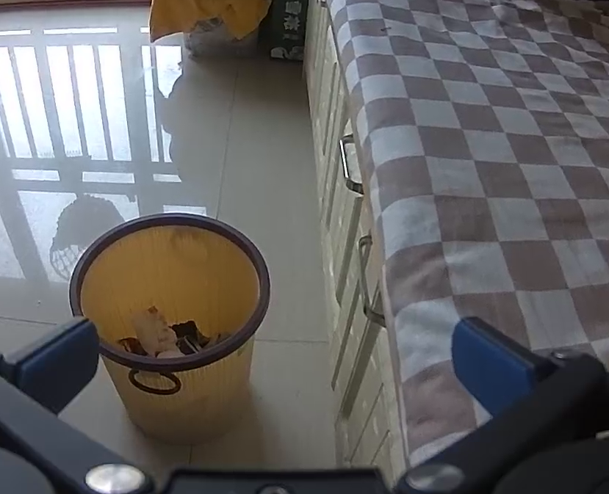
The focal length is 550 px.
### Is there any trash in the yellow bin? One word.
Yes

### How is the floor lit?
Daylight, with bright reflections

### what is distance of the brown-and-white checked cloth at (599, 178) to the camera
15.0 inches

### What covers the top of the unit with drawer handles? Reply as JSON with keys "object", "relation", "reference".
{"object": "checked cloth", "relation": "on", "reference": "unit with drawer handles"}

